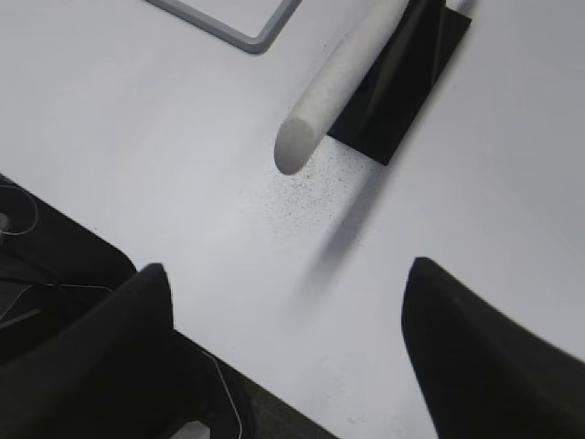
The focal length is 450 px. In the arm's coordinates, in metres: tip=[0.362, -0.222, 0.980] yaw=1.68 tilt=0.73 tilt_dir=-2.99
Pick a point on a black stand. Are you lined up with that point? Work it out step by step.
Black stand: at (375, 123)
Spot straight below the gripper: (296, 326)
Gap right in the image ≈ 0.065 m
Gap up in the image ≈ 0.155 m
Image right, in the arm's axes = (cos(yaw), sin(yaw)) = (cos(1.68), sin(1.68)) = (-0.109, 0.994)
Image up, in the arm's axes = (-sin(yaw), cos(yaw)) = (-0.994, -0.109)
Move = gap right · image right + gap up · image up = 0.065 · (-0.109, 0.994) + 0.155 · (-0.994, -0.109) = (-0.161, 0.048) m
New position = tip + move = (0.362, -0.222) + (-0.161, 0.048) = (0.201, -0.174) m
Distance to move = √((-0.161)² + 0.048²) = 0.168 m
Lined up (within 0.02 m)? 0.168 ≥ 0.02, so no
